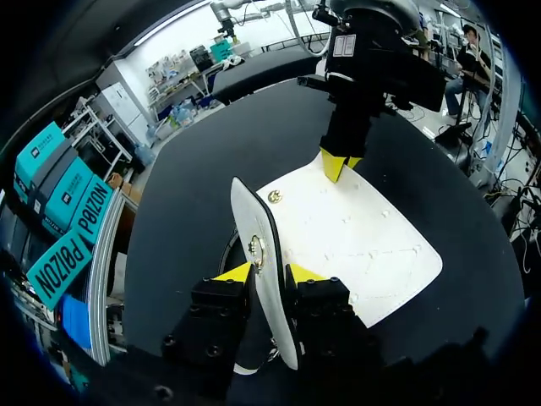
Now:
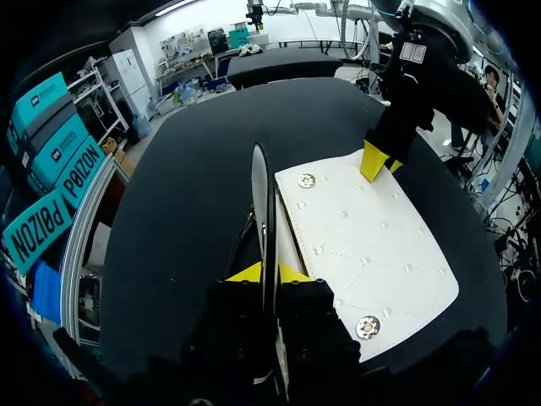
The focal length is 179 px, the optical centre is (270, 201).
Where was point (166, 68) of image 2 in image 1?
[157, 93]
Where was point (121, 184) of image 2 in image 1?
[132, 214]
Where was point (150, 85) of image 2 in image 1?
[145, 113]
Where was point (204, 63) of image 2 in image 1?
[193, 82]
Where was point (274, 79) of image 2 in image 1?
[260, 86]
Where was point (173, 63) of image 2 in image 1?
[163, 87]
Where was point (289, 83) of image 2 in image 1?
[268, 91]
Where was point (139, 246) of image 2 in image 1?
[151, 267]
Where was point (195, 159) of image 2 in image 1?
[189, 184]
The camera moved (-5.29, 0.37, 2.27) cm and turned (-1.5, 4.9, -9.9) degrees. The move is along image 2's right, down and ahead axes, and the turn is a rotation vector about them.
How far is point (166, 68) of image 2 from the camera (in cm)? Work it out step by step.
Match in image 1: (157, 93)
Lens distortion: too large to triangulate
Estimated depth ≈ 331.9 cm
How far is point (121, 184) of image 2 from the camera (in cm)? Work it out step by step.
Match in image 1: (132, 214)
Lens distortion: too large to triangulate
Estimated depth ≈ 71.1 cm
